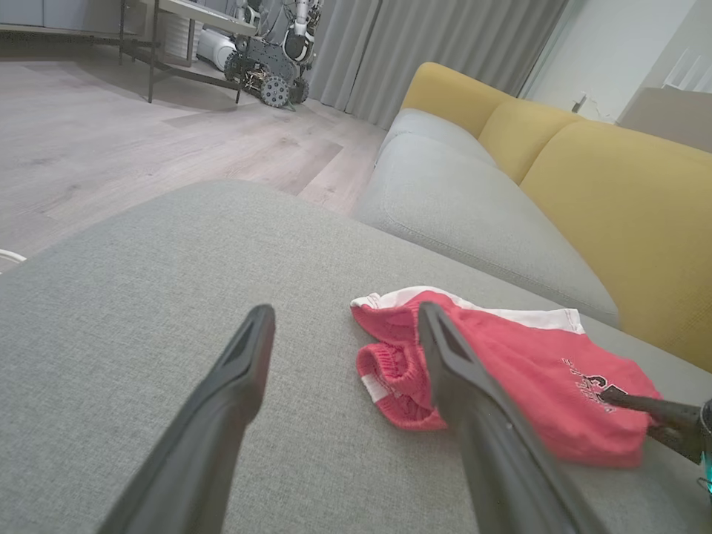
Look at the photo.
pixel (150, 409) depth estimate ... 20 cm
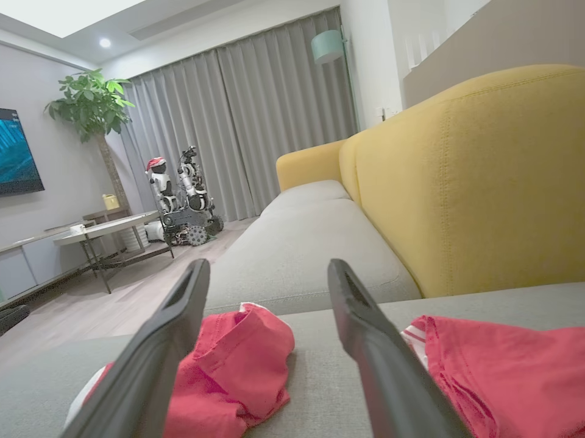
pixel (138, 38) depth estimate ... 335 cm
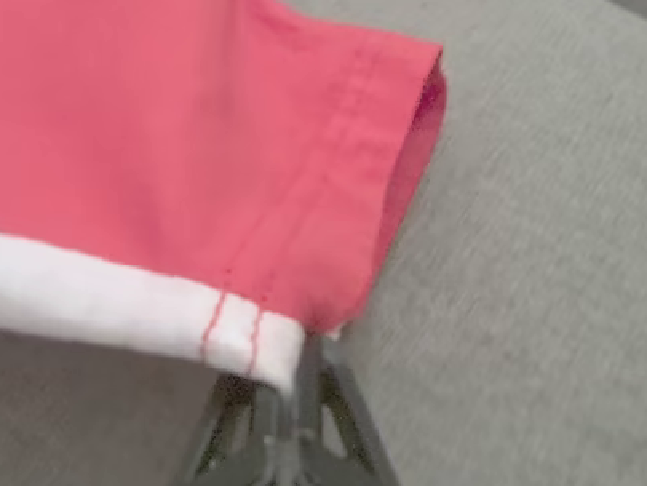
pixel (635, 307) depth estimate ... 21 cm
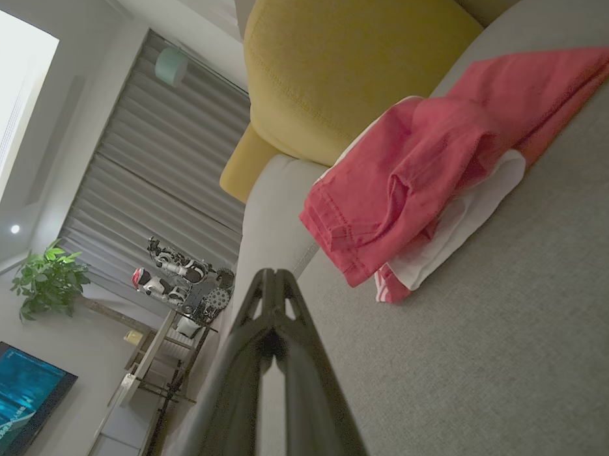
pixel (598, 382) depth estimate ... 14 cm
